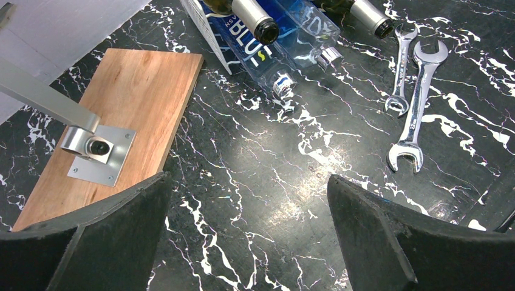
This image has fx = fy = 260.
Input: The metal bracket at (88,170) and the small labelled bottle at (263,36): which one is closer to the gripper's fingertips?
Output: the small labelled bottle
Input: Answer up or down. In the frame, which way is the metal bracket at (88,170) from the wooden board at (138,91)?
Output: down
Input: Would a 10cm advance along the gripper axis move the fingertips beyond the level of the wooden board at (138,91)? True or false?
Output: false
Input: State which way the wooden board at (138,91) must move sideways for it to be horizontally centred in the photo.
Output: right
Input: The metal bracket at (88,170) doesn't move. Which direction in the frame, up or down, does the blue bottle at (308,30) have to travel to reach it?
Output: down
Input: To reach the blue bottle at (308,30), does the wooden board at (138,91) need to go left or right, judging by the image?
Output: right
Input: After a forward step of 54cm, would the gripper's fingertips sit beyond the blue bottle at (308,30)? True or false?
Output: true
